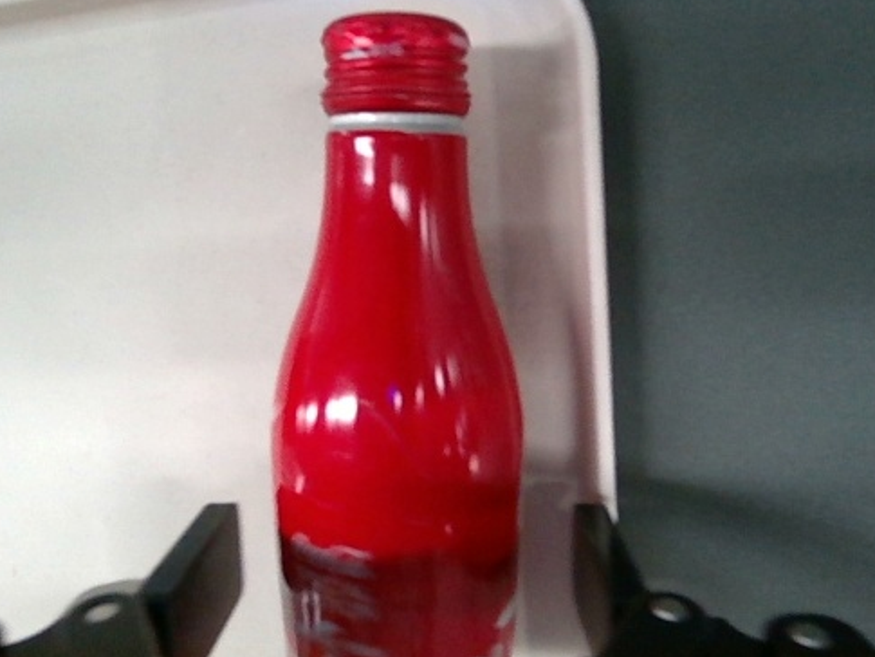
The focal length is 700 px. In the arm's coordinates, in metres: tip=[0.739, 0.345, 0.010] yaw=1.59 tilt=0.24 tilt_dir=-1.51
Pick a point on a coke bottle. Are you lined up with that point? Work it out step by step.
Coke bottle: at (396, 452)
Going straight down, the gripper lands at: (397, 528)
Gap right in the image ~ 0.006 m
Gap up in the image ~ 0.026 m
Image right, in the arm's axes = (cos(yaw), sin(yaw)) = (cos(1.59), sin(1.59)) = (-0.019, 1.000)
Image up, in the arm's axes = (-sin(yaw), cos(yaw)) = (-1.000, -0.019)
Move = gap right * image right + gap up * image up = 0.006 * (-0.019, 1.000) + 0.026 * (-1.000, -0.019) = (-0.026, 0.006) m
Target = tip + move = (0.739, 0.345) + (-0.026, 0.006) = (0.713, 0.351) m
Distance to move = sqrt((-0.026)**2 + 0.006**2) = 0.027 m
Lined up (within 0.02 m)? 0.027 >= 0.02, so no
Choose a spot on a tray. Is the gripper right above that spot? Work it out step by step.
Tray: at (73, 253)
Going straight down, the gripper lands at: (397, 528)
Gap right in the image ~ -0.101 m
Gap up in the image ~ 0.059 m
Image right, in the arm's axes = (cos(yaw), sin(yaw)) = (cos(1.59), sin(1.59)) = (-0.019, 1.000)
Image up, in the arm's axes = (-sin(yaw), cos(yaw)) = (-1.000, -0.019)
Move = gap right * image right + gap up * image up = -0.101 * (-0.019, 1.000) + 0.059 * (-1.000, -0.019) = (-0.057, -0.102) m
Target = tip + move = (0.739, 0.345) + (-0.057, -0.102) = (0.682, 0.243) m
Distance to move = sqrt((-0.057)**2 + (-0.102)**2) = 0.117 m
Lined up (within 0.02 m)? 0.117 >= 0.02, so no
